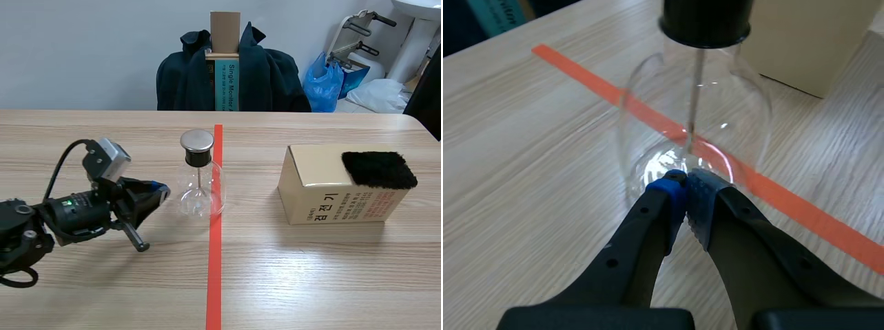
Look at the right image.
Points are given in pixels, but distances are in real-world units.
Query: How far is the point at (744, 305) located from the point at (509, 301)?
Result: 14.2 centimetres
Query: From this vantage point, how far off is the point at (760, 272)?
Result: 7.6 centimetres
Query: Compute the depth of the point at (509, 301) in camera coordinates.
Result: 15.8 centimetres
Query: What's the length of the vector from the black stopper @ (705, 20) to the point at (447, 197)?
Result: 21.7 centimetres
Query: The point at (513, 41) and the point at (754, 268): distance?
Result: 37.9 centimetres
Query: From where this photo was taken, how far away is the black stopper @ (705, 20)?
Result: 10.2 centimetres
